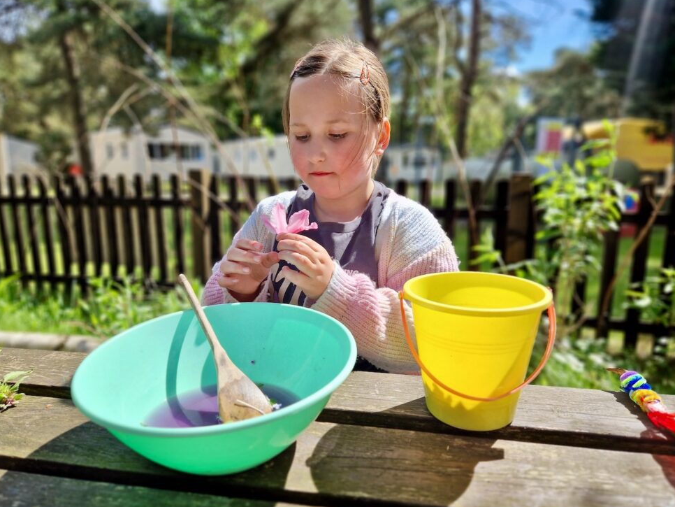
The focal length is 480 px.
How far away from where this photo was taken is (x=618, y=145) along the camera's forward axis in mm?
19421

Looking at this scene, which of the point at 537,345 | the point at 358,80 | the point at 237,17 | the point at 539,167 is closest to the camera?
the point at 358,80

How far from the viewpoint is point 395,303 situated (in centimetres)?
133

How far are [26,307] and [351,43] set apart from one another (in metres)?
3.99

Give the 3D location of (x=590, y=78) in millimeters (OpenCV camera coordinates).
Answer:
(11466, -7905, 21465)

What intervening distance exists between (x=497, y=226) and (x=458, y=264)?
8.10ft

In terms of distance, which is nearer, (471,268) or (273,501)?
(273,501)

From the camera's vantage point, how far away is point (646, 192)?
11.1 feet

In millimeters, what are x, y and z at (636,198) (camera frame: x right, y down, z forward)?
(2210, -403, 3494)

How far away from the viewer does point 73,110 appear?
13.7 meters

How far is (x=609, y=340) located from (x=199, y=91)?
40.0 ft

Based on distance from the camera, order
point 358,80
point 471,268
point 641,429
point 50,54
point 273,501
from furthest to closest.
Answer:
point 50,54, point 471,268, point 358,80, point 641,429, point 273,501

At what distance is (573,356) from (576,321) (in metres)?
0.67

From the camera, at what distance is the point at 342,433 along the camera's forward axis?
0.86 meters

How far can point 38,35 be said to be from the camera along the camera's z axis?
11.6 metres

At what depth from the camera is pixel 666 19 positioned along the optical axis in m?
13.4

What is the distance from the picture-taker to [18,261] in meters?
5.55

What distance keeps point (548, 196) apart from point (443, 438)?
2428 millimetres

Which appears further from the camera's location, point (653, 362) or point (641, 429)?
point (653, 362)

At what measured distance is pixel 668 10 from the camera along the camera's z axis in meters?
13.4

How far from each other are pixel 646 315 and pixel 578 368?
1.30m

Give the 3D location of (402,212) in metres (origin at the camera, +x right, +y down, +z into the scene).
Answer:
(0.20, -0.13, 1.47)

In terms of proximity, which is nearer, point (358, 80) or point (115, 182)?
point (358, 80)
